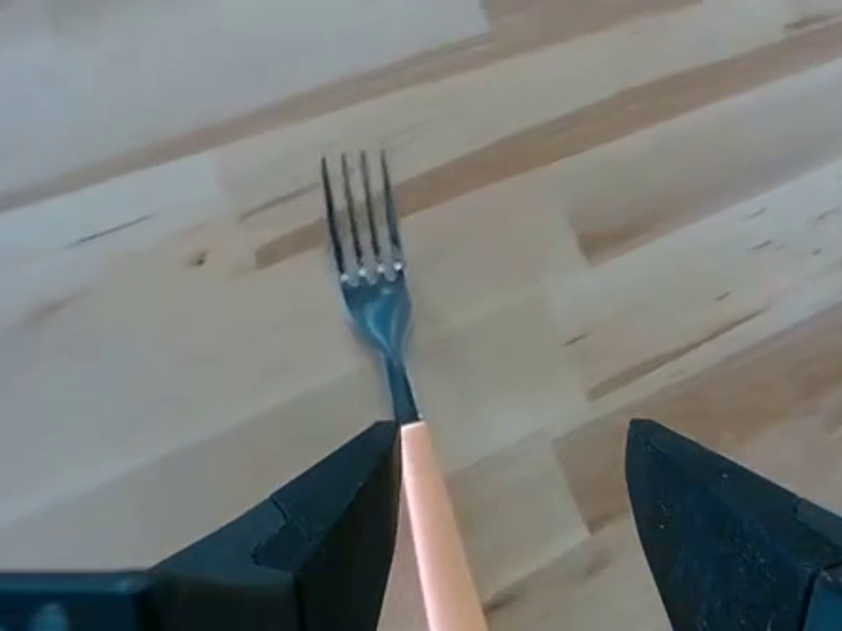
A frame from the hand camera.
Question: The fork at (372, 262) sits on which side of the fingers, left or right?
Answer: left

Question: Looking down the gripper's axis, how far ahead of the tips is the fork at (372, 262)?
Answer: 4.5 in

